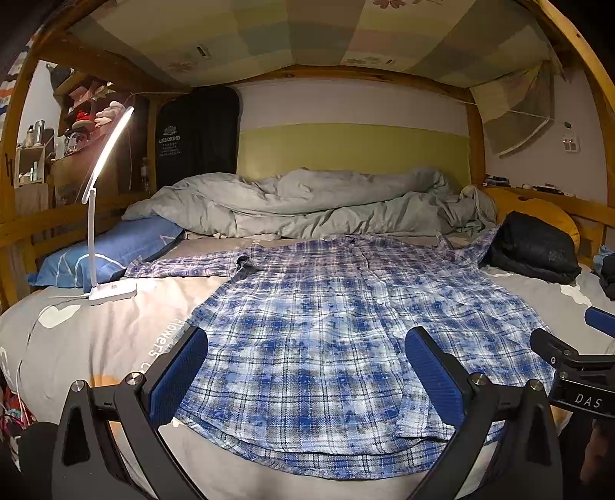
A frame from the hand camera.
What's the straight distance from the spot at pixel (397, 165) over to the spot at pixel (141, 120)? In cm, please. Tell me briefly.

Straight line: 156 centimeters.

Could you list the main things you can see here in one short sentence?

There's a plaid shirt, a bed, a lit lamp, a blue pillow, a grey duvet, a black bag and some gripper jaws.

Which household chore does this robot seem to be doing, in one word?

Folding

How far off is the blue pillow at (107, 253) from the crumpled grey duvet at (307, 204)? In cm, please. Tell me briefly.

Looks like 71 centimeters.

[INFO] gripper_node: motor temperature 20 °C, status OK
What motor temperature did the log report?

20 °C

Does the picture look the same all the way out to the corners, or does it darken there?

It darkens at the corners

